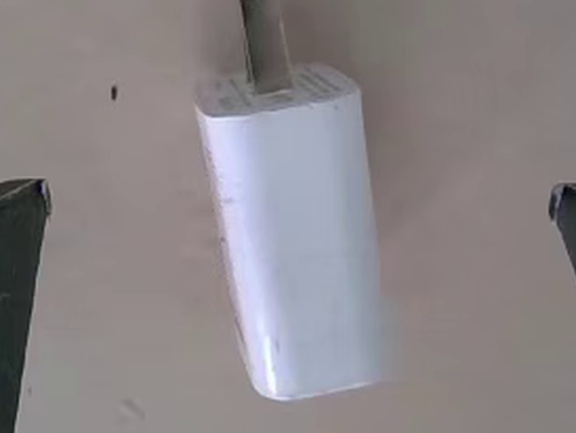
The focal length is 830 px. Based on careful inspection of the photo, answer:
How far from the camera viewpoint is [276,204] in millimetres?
120

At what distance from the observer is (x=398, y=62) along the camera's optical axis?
5.45 inches

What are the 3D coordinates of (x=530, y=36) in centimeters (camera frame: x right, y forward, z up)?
(4.1, 14.1, 3.1)

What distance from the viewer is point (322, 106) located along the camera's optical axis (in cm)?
11.7

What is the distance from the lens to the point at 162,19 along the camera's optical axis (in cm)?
13.4

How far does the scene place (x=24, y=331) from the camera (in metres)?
0.095

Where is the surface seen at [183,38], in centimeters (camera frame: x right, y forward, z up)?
(-1.7, 13.5, 2.9)

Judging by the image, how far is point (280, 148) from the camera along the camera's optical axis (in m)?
0.117

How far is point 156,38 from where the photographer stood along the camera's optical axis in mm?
135

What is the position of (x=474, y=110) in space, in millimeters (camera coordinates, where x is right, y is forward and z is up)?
(31, 143, 18)

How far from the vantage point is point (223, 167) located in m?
0.119

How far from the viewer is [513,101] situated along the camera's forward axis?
143 millimetres

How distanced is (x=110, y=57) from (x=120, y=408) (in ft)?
0.214
